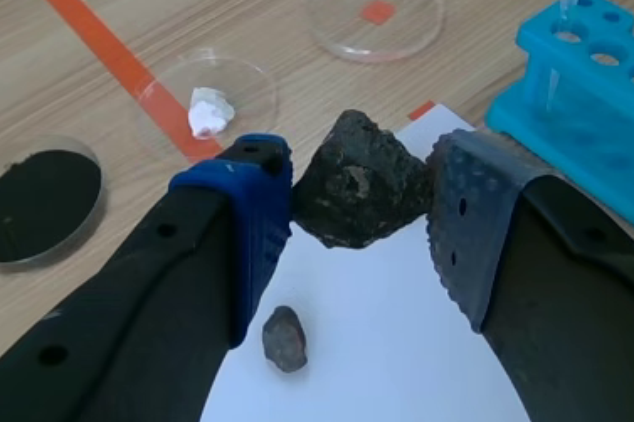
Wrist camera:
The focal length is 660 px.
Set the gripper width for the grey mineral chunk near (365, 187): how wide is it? Probably around 0.9 inches.
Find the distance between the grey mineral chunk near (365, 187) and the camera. 5.0 inches, roughly.
